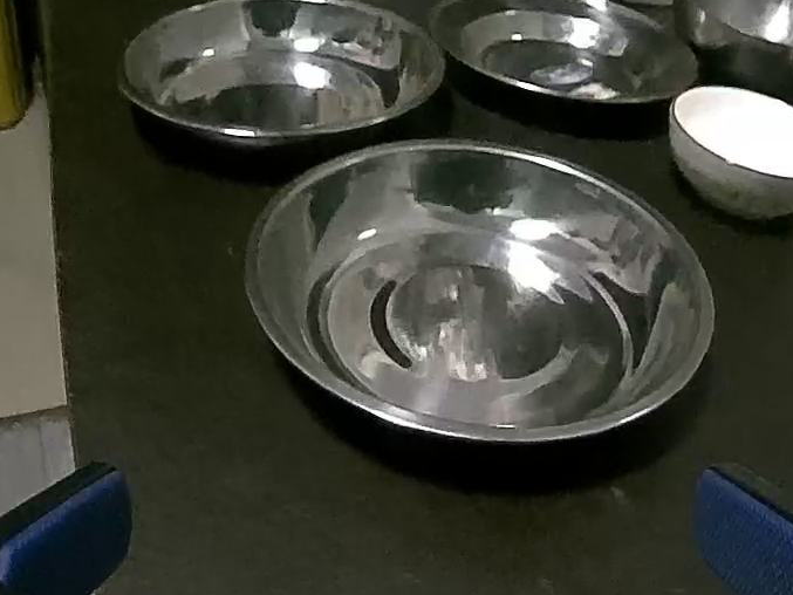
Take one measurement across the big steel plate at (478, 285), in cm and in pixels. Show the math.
True size ≈ 16.1 cm
Edge pixels: (249, 250), (711, 334)
Size in the image = √((711 − 249)² + (334 − 250)²) = 470 px
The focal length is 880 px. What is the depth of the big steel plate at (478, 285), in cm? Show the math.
Depth = focal length × true size ÷ size in the image = 880 × 16.1 ÷ 470 = 30.1 cm
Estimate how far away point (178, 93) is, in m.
0.438
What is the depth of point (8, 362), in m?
1.261
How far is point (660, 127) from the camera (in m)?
0.471
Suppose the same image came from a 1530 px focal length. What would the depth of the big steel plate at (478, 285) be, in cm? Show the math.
Depth = focal length × true size ÷ size in the image = 1530 × 16.1 ÷ 470 = 52.4 cm
